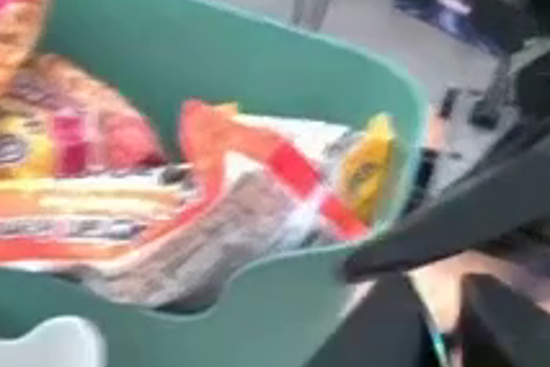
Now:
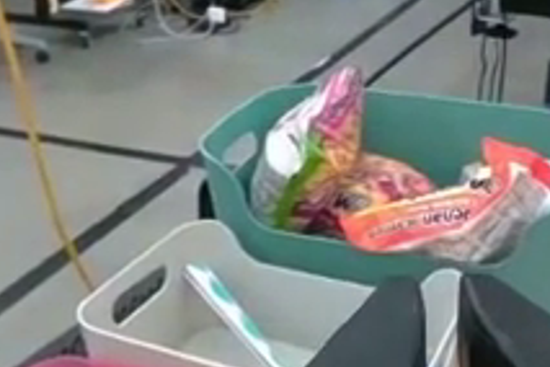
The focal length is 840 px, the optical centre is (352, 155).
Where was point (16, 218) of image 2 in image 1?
out of view
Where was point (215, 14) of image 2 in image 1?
out of view
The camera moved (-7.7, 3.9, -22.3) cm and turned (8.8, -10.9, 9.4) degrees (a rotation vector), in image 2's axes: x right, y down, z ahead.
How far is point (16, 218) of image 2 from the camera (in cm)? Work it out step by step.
Same point in image 1: out of view, so can't triangulate
Estimated depth: about 254.4 cm
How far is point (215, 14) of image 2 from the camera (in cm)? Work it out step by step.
Same point in image 1: out of view, so can't triangulate
Estimated depth: about 458.6 cm
